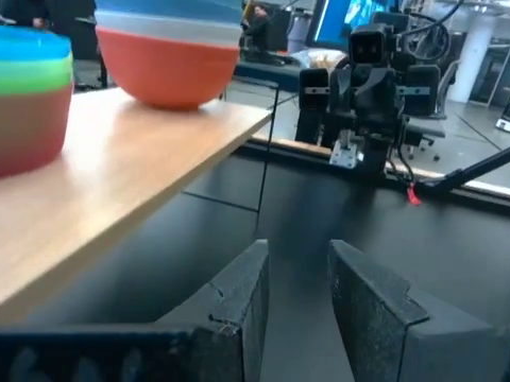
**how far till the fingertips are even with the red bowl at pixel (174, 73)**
roughly 24.6 cm

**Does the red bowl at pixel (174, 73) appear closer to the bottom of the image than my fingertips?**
no

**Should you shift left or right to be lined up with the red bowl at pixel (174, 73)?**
left

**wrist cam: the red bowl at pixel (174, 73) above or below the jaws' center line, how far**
5.2 cm up

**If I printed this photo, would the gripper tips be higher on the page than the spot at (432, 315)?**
yes

